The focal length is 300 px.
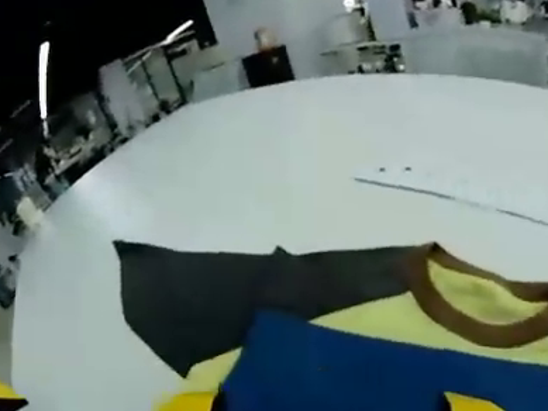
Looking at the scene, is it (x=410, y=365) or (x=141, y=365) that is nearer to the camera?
(x=410, y=365)

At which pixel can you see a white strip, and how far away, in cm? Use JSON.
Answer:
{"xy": [478, 194], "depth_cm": 26.2}

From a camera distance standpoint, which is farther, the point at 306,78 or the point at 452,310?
the point at 306,78

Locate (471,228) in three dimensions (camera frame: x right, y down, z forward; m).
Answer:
(0.178, 0.015, 0.230)

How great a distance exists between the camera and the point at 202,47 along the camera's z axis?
9.772 feet

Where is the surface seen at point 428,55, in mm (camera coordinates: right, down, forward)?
(442, -489, 753)

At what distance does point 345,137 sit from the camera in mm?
486

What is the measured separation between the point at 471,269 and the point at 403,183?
0.488 ft

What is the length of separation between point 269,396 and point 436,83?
77.8cm

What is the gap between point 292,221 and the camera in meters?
0.331

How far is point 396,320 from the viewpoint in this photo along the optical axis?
0.604 ft

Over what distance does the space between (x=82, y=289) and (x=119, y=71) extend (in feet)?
17.894

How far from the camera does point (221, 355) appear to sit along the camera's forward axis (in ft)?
0.700

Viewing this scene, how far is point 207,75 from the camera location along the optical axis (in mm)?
1576

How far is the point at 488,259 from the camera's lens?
195 millimetres

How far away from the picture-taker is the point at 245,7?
2393mm

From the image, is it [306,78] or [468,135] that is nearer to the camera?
[468,135]

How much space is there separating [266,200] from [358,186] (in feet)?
0.388
